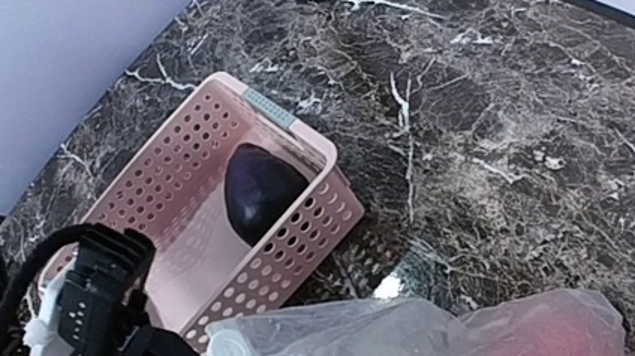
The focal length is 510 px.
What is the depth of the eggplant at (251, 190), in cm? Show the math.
True size ≈ 6.4 cm
Edges: (228, 217), (279, 158)
Size in the image = sqrt((279 - 228)^2 + (217 - 158)^2) = 78 px
Distance from the camera = focal length * true size / size in the image = 510 * 6.4 / 78 = 41.8 cm
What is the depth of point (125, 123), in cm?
68.8
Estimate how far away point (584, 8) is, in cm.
43.0
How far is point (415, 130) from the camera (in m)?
0.45
